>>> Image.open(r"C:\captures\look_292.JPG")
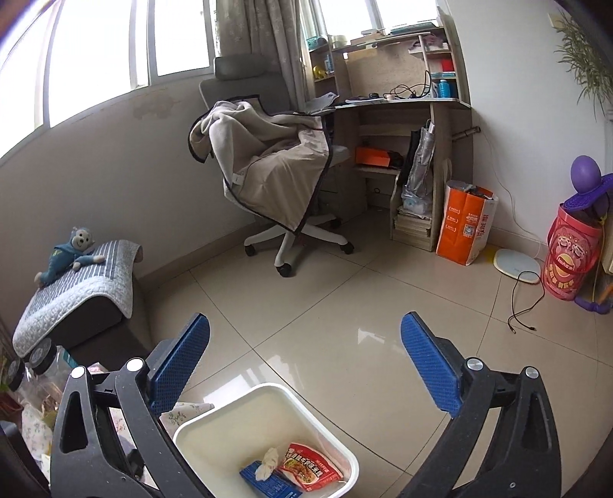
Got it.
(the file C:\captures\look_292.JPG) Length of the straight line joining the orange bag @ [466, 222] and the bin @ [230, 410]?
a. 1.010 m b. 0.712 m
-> a
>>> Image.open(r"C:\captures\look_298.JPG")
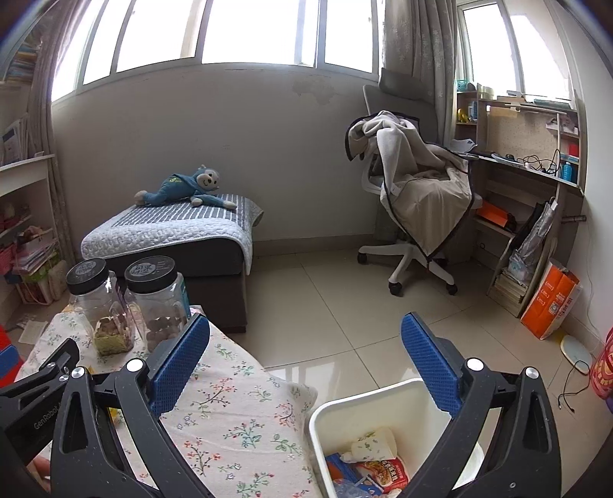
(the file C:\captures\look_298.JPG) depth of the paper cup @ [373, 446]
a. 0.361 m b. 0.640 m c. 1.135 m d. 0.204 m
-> a
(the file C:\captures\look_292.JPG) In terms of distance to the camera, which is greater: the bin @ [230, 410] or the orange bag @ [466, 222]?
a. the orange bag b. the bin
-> a
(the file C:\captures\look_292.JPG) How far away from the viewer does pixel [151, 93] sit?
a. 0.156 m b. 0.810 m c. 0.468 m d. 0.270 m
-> b
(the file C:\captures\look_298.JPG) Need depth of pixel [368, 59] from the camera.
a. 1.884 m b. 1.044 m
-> b
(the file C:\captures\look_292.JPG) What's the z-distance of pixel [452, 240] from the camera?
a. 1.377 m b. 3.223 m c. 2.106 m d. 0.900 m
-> d
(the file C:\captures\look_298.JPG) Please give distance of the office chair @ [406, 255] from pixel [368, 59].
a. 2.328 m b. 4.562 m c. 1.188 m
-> c
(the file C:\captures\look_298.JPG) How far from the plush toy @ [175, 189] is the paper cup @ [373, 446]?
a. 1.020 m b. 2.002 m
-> a
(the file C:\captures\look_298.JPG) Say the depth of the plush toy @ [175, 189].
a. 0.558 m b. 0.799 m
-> b
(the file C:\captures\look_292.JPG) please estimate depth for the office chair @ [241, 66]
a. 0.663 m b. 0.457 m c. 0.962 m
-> c
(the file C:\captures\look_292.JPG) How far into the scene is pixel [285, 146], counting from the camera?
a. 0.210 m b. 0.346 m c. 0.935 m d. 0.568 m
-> c
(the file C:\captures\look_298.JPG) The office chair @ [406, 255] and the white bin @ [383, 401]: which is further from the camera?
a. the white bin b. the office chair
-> b
